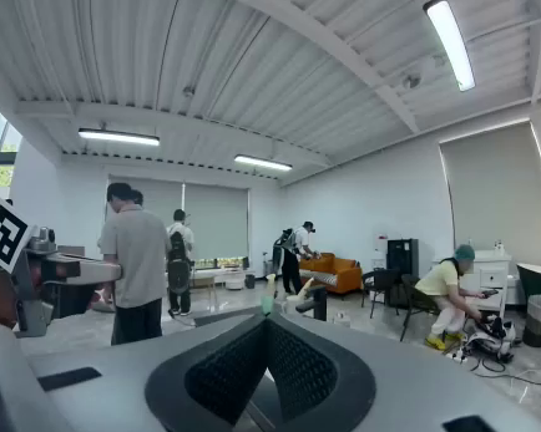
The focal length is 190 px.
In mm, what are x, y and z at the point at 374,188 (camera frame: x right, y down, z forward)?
(1886, -503, 3144)

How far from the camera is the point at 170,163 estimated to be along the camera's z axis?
3.93 metres

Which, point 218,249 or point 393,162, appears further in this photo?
point 218,249

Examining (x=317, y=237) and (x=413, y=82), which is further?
(x=317, y=237)

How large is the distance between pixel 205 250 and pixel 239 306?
1.89 meters

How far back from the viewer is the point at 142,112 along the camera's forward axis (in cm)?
207.4

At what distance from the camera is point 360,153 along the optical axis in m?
3.19

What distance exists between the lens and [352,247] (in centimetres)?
346.6

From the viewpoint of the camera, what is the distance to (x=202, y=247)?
425.4 cm

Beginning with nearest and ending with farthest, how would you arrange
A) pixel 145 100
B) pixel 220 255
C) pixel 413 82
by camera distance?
pixel 413 82 → pixel 145 100 → pixel 220 255

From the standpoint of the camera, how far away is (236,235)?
183.29 inches

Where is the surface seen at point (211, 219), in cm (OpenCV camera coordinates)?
(-142.2, 8.8, 440.7)

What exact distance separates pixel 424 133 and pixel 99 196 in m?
6.23

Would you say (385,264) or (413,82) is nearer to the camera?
(413,82)

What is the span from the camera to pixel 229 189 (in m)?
4.68

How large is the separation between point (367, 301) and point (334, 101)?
120.49 inches

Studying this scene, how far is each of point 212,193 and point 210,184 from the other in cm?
22.2

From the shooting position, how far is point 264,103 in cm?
222.8

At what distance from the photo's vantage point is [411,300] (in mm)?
1555

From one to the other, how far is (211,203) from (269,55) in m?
3.50

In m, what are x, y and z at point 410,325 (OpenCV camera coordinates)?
(1.685, 1.314, 1.751)

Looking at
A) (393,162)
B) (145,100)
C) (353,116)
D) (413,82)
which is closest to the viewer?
(413,82)

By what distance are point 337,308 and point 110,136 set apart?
13.607 feet
